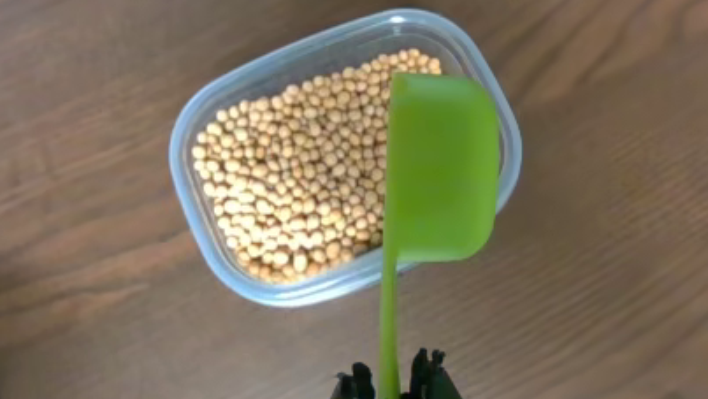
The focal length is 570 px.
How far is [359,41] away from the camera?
0.956 feet

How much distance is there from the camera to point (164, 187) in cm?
34.6

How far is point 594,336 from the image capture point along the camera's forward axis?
313 mm

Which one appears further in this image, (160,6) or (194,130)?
(160,6)

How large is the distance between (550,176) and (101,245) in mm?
268

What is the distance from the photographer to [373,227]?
0.911 ft

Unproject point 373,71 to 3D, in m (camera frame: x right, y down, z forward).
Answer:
(0.011, -0.068, 0.304)

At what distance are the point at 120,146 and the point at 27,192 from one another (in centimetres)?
6.1

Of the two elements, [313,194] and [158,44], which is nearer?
[313,194]

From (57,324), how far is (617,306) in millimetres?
320

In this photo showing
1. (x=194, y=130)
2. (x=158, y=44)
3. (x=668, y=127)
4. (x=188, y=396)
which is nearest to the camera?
(x=194, y=130)

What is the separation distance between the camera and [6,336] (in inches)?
12.94

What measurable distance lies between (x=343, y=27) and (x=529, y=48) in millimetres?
135

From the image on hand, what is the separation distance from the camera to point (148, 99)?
14.14 inches

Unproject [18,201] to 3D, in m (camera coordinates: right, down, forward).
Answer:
(-0.200, 0.001, 0.348)

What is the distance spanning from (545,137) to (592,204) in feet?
0.160

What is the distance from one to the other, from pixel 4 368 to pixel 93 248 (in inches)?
3.20

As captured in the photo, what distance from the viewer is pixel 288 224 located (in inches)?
11.00

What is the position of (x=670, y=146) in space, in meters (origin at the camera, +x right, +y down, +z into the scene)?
(0.191, -0.032, 0.337)

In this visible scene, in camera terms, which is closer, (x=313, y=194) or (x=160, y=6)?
(x=313, y=194)

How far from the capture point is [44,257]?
33.9 cm

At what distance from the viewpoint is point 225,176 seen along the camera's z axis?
281 mm

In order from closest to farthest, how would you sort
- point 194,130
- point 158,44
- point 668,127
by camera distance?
point 194,130 < point 668,127 < point 158,44
